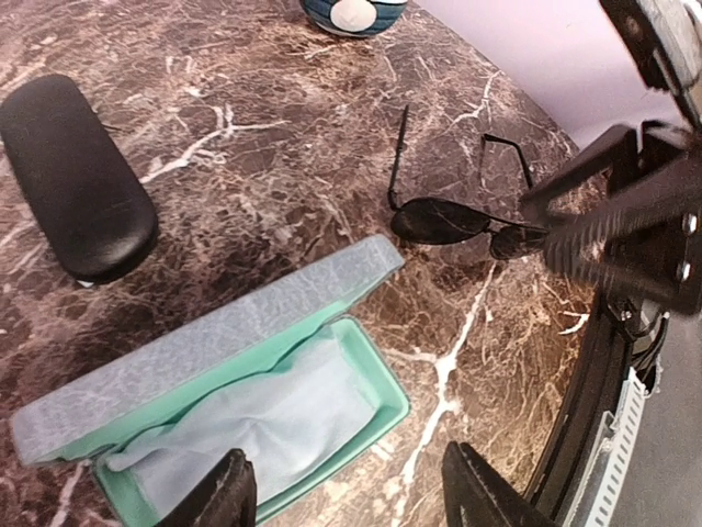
the black oblong case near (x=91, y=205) vertical displacement from fingertip boresight, wrist camera = Up 49 millimeters
the black oblong case lateral offset from jaws = Left 130 millimeters
remaining stroke from the gripper tips to the black oblong case = 96 millimeters
